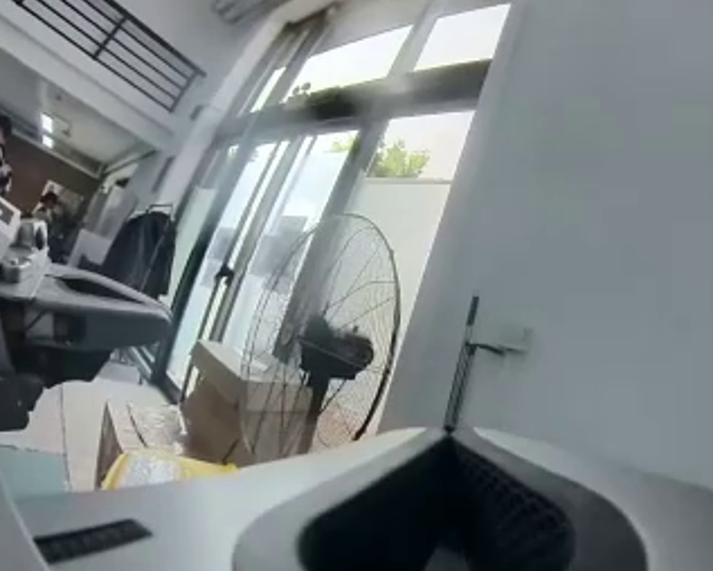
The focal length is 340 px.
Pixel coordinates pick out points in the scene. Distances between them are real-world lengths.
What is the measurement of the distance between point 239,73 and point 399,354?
4.190 m

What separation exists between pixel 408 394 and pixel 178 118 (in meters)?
4.836

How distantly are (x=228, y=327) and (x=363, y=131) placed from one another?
5.402 feet

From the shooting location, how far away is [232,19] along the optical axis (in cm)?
430.0

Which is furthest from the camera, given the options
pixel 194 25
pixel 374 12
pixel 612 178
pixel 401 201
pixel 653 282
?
pixel 194 25

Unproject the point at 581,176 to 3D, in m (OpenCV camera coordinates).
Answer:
(0.725, -0.366, 0.919)

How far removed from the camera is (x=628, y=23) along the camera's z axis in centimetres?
91.0

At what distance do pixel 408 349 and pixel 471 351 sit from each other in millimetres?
235

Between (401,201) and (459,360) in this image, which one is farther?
(401,201)

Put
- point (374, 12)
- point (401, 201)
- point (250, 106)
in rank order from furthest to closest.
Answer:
point (250, 106) > point (374, 12) > point (401, 201)

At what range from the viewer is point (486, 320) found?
3.304ft

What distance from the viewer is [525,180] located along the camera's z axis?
1.048 m

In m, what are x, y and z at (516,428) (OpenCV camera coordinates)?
(0.436, 0.421, 0.863)

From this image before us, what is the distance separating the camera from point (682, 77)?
2.398ft

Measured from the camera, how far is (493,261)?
3.432 ft

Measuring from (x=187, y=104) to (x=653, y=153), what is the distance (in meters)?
5.159

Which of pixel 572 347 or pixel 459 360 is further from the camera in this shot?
pixel 459 360

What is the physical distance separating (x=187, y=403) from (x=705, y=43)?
273.5cm

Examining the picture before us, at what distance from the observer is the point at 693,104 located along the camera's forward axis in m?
0.695

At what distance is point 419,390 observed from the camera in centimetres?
108.2

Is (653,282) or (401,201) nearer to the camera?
(653,282)

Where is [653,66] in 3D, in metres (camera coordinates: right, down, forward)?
(1.069, -0.854, 0.812)

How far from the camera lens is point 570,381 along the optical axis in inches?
31.47
